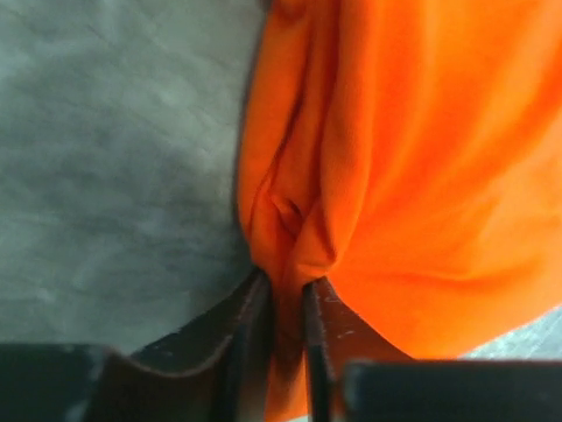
Which one is less deep in the scene, the spot at pixel <104, 97> or the spot at pixel <521, 168>?
[a] the spot at pixel <521, 168> [b] the spot at pixel <104, 97>
[b] the spot at pixel <104, 97>

Along the viewing direction, how far away is the spot at pixel <500, 164>?
[a] 167 millimeters [b] 270 millimeters
[a] 167 millimeters

is the camera less than 300 millimeters away from the spot at pixel <411, 182>
[a] No [b] Yes
[b] Yes

Depth-wise, which is further back, the spot at pixel <422, 337> or the spot at pixel <428, 393>?
[a] the spot at pixel <422, 337> [b] the spot at pixel <428, 393>
[a] the spot at pixel <422, 337>

how far apart the spot at pixel <252, 294> and the spot at pixel <500, 164>
[a] 183 millimeters [b] 111 millimeters
[b] 111 millimeters

How long would a straight line from the spot at pixel <411, 182> to the spot at pixel <422, 337> be?
[a] 69 millimeters [b] 141 millimeters [c] 200 millimeters [d] 99 millimeters
[a] 69 millimeters

Does the spot at pixel <252, 294> lie beyond 300 millimeters of the camera?
[a] Yes [b] No
[b] No

